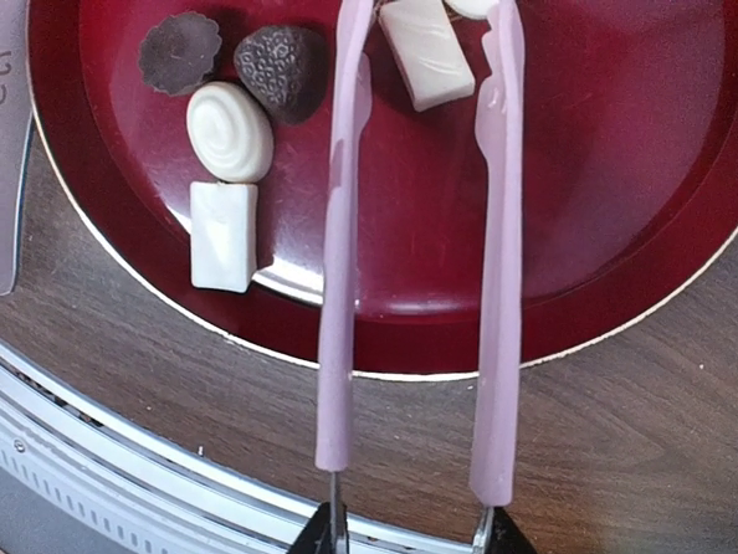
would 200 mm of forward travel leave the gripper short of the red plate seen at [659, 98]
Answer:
No
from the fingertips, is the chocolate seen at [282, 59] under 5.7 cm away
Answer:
No
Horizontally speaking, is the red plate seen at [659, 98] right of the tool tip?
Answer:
Yes
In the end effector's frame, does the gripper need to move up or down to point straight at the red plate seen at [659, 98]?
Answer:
Up
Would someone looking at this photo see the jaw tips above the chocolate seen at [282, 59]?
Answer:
No
